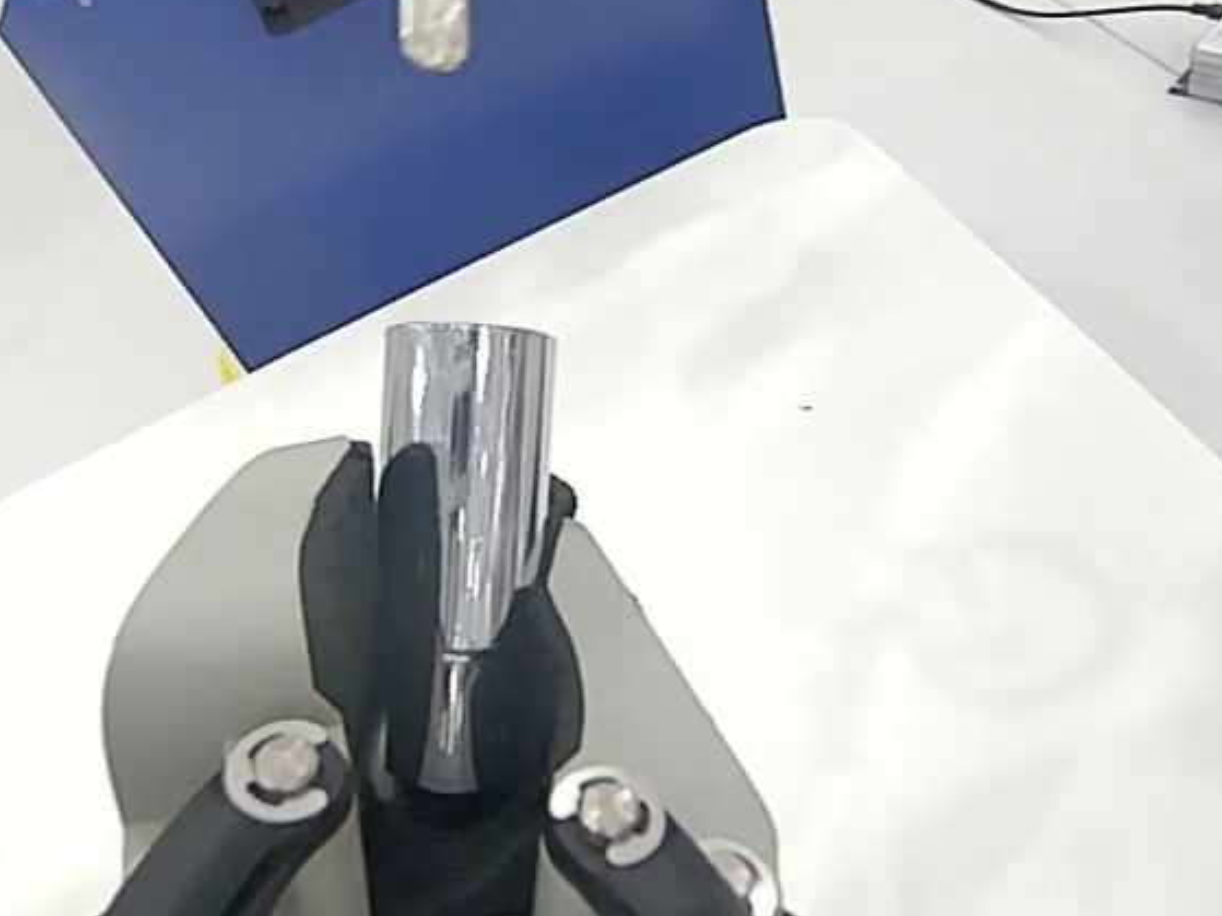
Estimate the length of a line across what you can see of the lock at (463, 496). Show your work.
Physical span ≈ 4.9 cm
Edge pixels: (453, 783), (469, 325)
Span in pixels = sqrt((469 - 453)^2 + (783 - 325)^2) = 458 px
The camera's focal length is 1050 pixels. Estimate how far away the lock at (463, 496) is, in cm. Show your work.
Distance from the camera = focal length * physical span / span in pixels = 1050 * 4.9 / 458 = 11.2 cm
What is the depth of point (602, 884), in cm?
8.4
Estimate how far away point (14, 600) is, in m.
0.61
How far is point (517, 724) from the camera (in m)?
0.11
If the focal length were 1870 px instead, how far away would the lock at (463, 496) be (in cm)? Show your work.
Distance from the camera = focal length * physical span / span in pixels = 1870 * 4.9 / 458 = 20.0 cm
